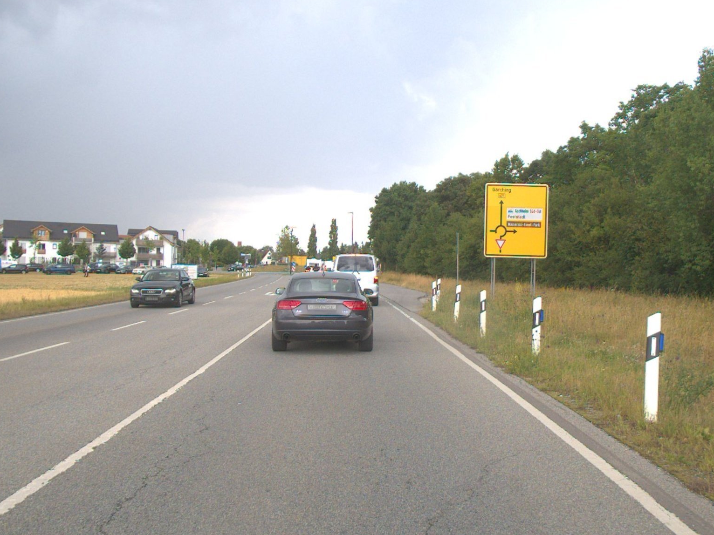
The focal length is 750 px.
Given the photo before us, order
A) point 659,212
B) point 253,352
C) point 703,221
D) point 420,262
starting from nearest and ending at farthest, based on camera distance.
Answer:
point 253,352 → point 703,221 → point 659,212 → point 420,262

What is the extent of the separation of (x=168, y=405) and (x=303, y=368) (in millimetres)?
3329

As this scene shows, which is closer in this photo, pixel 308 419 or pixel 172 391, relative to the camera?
pixel 308 419

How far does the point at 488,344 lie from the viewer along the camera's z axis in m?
13.8

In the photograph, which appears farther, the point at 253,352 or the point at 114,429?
the point at 253,352

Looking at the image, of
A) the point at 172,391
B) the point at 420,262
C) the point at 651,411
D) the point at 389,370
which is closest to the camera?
the point at 651,411

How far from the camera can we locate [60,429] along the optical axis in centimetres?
719

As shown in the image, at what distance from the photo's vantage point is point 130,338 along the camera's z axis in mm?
16204

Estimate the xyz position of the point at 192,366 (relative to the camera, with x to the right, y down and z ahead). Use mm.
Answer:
(-2529, 1447, 11678)

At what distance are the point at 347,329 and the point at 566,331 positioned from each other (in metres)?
5.50

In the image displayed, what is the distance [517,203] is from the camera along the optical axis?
102 feet

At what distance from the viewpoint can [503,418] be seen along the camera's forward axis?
7.54 m

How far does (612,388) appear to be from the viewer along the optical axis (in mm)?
9259

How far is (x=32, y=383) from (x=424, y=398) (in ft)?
17.2

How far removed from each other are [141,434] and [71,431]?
74 cm

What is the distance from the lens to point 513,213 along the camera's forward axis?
3111cm

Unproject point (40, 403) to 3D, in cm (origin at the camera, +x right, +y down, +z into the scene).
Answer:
(-350, 143, 846)

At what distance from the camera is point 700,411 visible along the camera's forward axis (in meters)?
7.29

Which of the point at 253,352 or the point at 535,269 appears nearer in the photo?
the point at 253,352

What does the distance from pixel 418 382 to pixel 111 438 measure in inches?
171

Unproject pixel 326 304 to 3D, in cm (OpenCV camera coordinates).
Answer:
(-52, 60, 1271)

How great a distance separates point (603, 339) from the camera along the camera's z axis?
626 inches

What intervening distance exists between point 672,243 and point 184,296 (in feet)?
59.1
